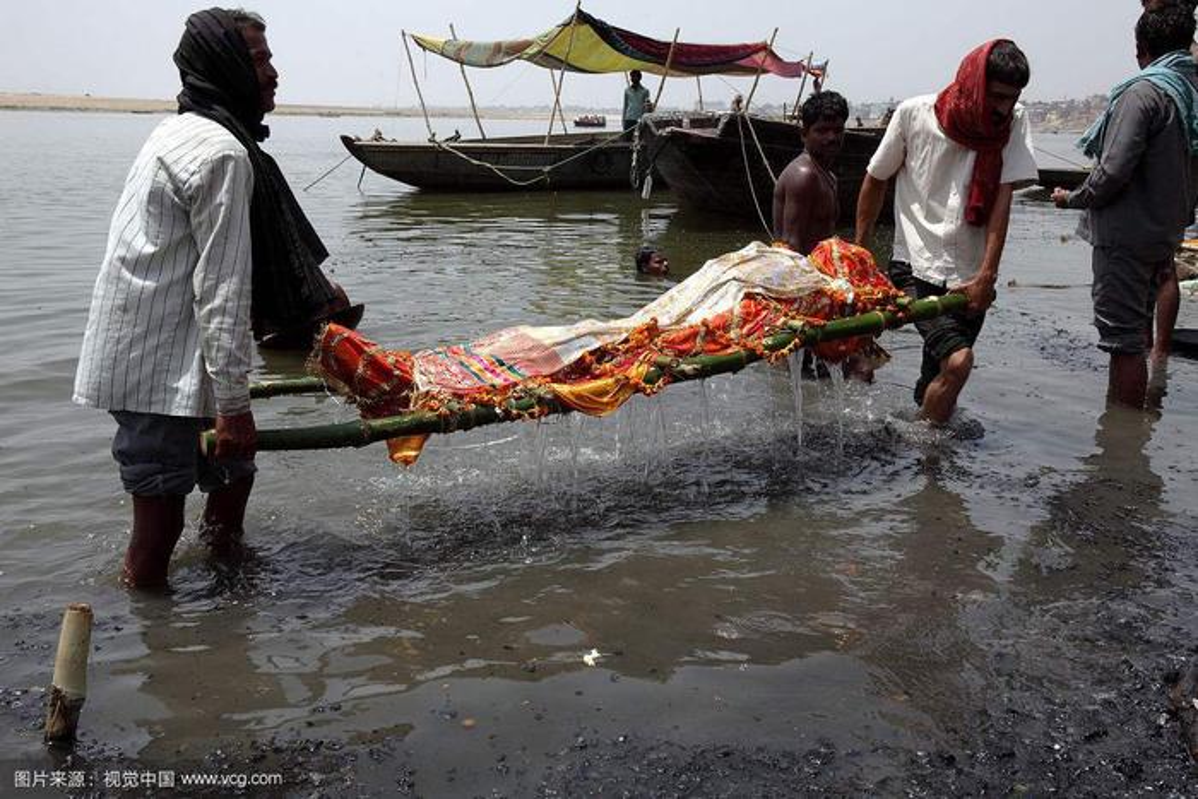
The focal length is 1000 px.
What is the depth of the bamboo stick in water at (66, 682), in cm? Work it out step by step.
Opposite edges: (82, 602), (60, 745)
Actual size: about 36.2 cm
Apparent size = sqrt((82 - 60)^2 + (745 - 602)^2) = 145 px
Depth = focal length * actual size / apparent size = 1000 * 36.2 / 145 = 249.7 cm
